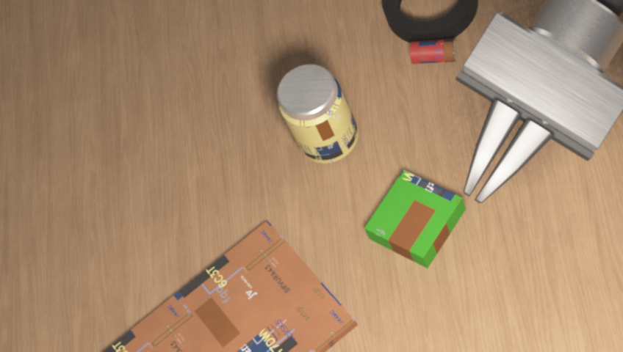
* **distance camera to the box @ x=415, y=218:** 1.40 meters.
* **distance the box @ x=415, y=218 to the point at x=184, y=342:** 0.28 meters.
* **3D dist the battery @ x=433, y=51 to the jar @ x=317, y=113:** 0.18 meters.
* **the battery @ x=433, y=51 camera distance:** 1.50 meters.
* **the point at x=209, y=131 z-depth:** 1.55 meters.
